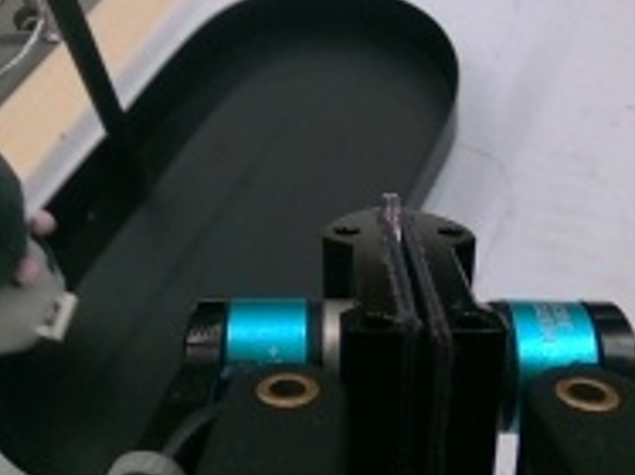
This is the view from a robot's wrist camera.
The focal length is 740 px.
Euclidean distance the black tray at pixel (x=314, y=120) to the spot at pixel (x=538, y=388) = 33.2 centimeters
